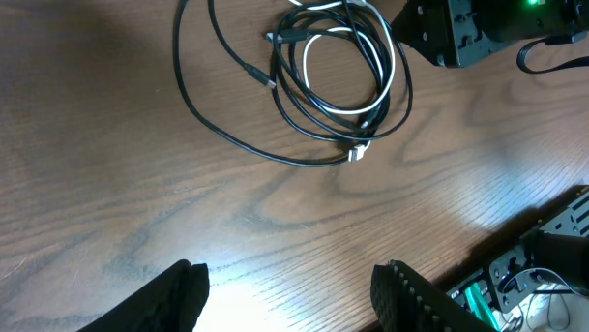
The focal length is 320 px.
Between pixel [216, 12] and pixel [42, 256], the greater distance from the camera belongs to pixel [216, 12].
Measured from the camera, pixel [250, 155] is 30.6 centimeters away.
The range from the camera to pixel [188, 18] is 29.3 centimeters.
The camera sees pixel [272, 106] at a depth of 31.9 centimeters.
The range from the camera to pixel [241, 321] is 28.8 centimeters.
Straight-line distance, pixel [188, 18] to pixel [345, 259]: 28.8 centimeters.
Looking through the camera, pixel [345, 259] is about 33.7 centimeters away.
